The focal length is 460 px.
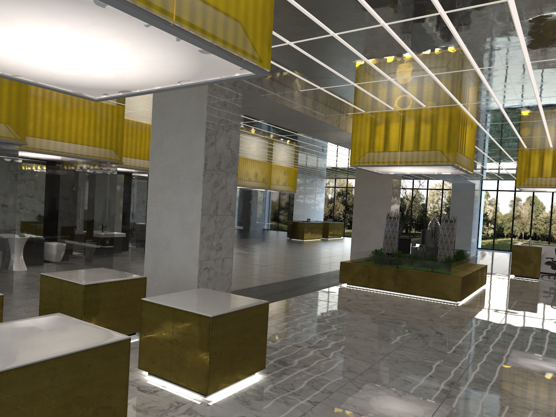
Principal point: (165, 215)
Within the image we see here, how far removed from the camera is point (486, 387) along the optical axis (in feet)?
23.5

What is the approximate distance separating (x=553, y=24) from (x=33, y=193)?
1446cm

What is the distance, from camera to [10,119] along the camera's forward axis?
1152 centimetres

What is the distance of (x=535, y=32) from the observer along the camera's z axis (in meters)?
8.06

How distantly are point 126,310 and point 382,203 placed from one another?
52.6 feet

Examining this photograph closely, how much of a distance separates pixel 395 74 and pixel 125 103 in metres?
8.44

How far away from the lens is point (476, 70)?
10.4 m

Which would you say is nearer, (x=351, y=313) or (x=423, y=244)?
(x=351, y=313)

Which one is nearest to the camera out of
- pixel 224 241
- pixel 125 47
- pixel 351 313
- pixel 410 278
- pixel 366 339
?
pixel 125 47

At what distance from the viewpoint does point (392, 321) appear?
36.8 ft

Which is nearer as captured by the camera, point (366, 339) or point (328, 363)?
point (328, 363)

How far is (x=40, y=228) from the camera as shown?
55.3 feet

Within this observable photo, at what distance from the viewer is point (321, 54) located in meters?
9.82

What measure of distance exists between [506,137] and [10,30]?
20592 mm

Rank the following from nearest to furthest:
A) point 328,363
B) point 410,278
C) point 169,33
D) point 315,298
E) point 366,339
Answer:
point 169,33 < point 328,363 < point 366,339 < point 315,298 < point 410,278

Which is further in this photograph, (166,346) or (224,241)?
(224,241)

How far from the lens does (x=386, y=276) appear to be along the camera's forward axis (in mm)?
15206

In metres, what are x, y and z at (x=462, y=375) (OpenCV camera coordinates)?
(4.92, 2.65, 7.67)

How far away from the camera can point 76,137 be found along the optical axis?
15.0 metres

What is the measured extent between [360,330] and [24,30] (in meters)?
9.15

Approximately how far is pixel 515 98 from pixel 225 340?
11.7 m

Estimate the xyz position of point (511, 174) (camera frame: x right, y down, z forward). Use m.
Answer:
(24.71, -2.97, 33.09)

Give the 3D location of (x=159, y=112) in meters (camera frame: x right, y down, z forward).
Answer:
(-0.12, -2.40, 10.82)
